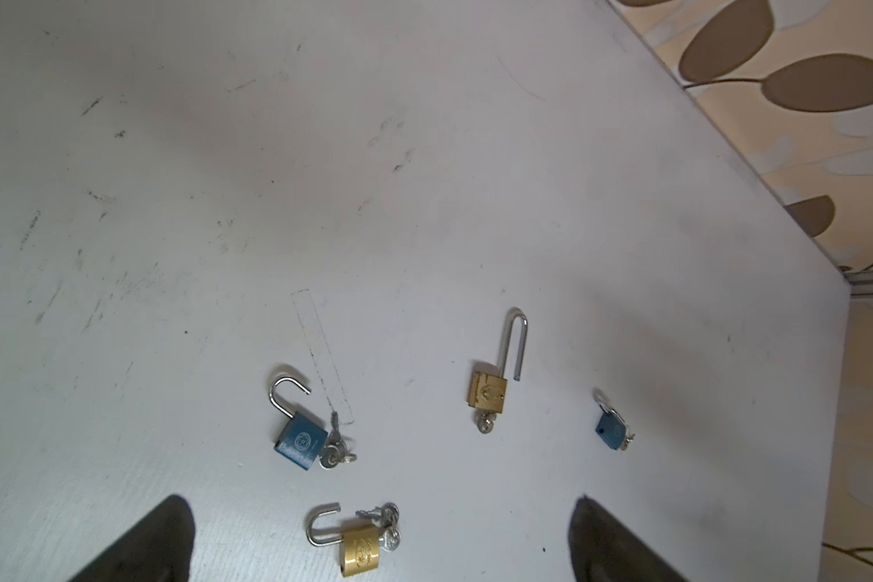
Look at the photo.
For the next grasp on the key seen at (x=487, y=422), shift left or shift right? Compared with the jaws, the key seen at (x=487, y=422) is off to the right.
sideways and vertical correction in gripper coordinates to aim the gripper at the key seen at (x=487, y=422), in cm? In the gripper frame, pointing the fingers straight at the key seen at (x=487, y=422) calls for a shift of 8.5 cm right and 12.3 cm down.
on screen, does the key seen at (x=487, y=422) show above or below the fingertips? The key seen at (x=487, y=422) appears above the fingertips in the shot.
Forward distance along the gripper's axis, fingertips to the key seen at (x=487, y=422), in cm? Only counting the approach direction, the key seen at (x=487, y=422) is forward of the fingertip plane by 16.5 cm.
